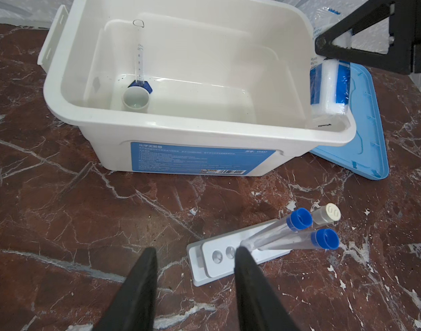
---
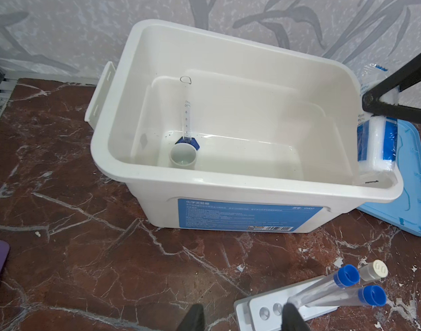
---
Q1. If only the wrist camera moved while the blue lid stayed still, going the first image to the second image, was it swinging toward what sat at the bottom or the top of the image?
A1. The top

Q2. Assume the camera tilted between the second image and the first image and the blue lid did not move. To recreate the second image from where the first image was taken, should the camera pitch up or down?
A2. Up

